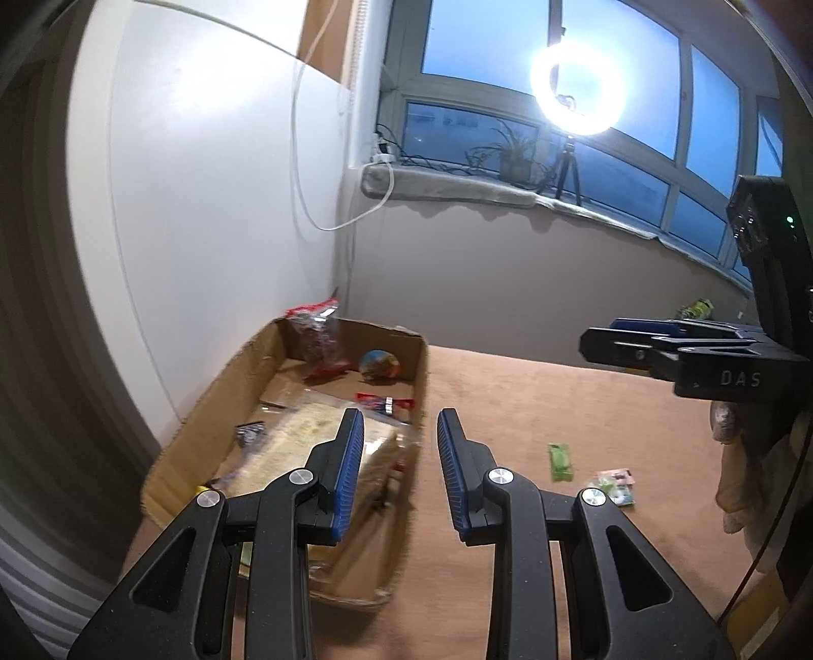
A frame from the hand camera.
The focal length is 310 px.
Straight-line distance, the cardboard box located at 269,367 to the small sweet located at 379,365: 12.0 cm.
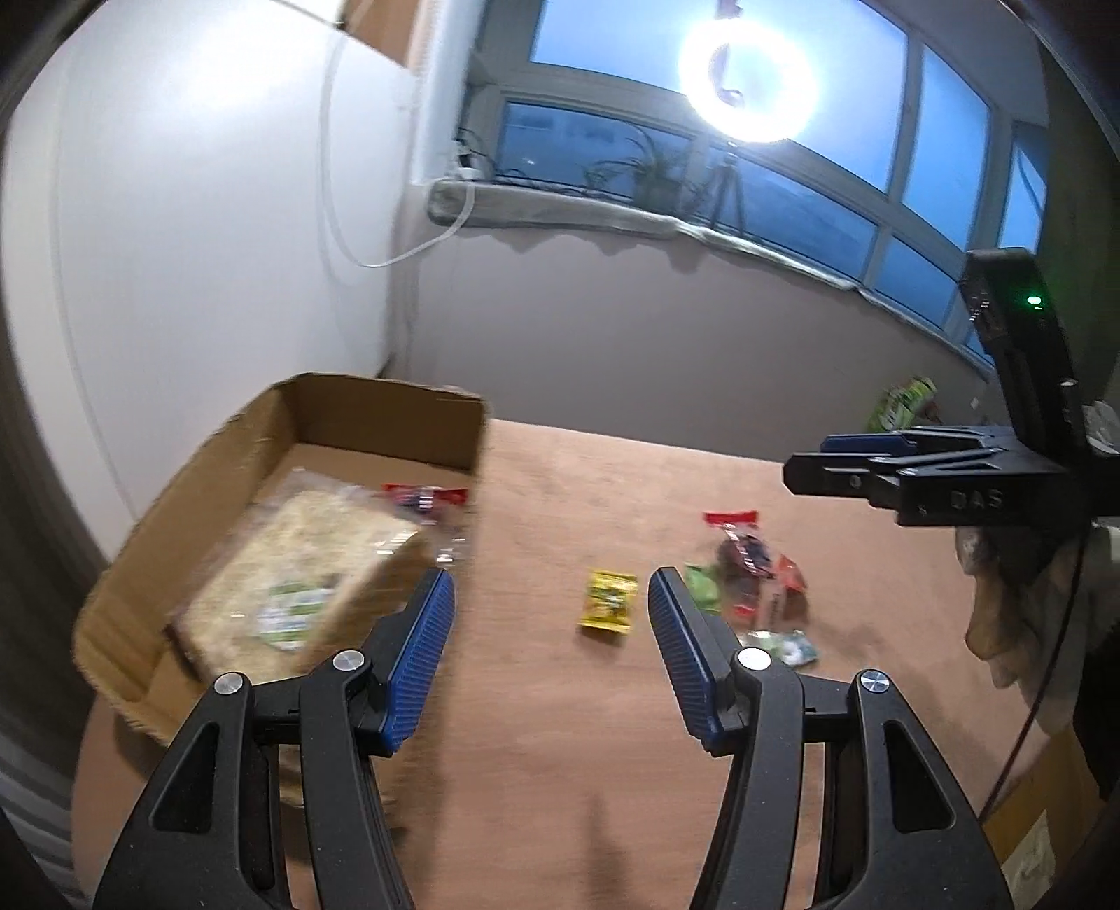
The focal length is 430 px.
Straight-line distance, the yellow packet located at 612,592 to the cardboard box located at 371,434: 20.7 cm.
